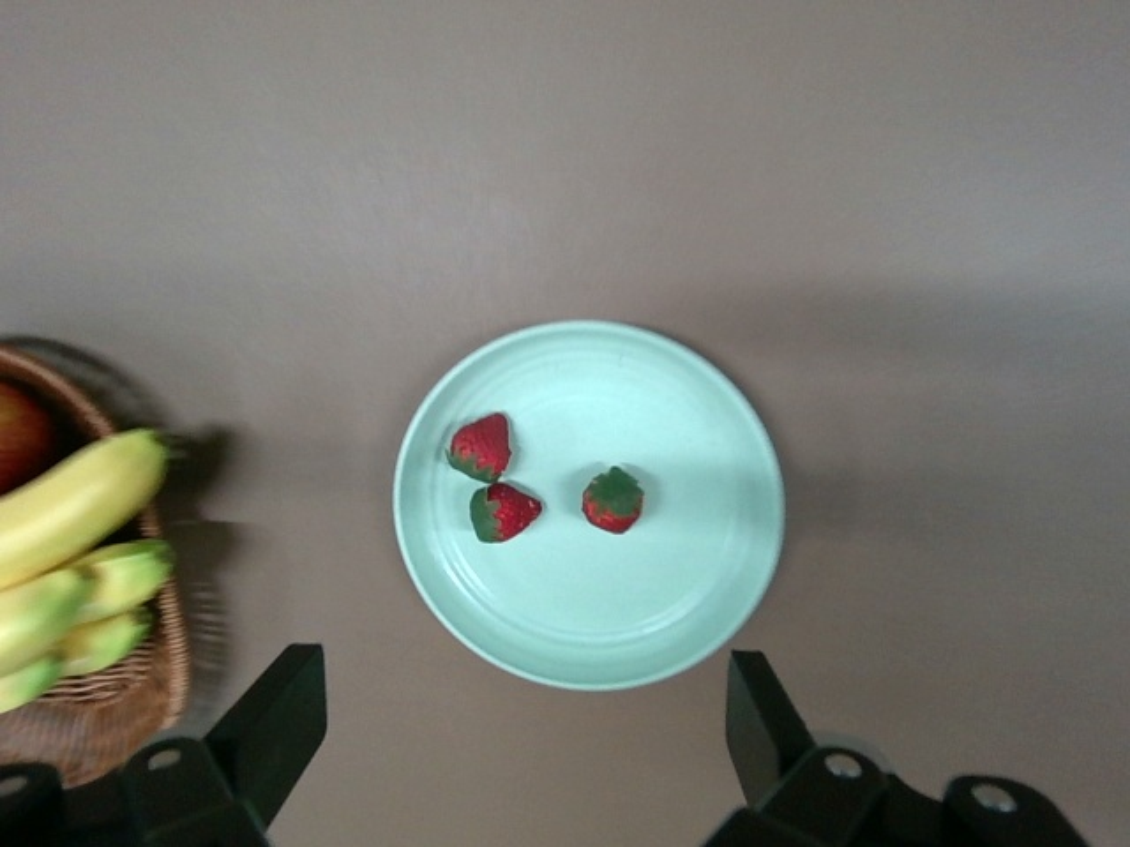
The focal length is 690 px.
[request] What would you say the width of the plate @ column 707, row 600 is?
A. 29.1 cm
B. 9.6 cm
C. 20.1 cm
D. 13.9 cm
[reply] C
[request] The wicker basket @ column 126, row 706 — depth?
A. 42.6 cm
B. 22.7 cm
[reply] A
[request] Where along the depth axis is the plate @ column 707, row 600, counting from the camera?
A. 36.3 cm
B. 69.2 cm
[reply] A
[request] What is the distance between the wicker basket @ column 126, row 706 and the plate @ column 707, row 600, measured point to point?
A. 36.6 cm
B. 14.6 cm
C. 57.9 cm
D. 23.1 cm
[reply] A
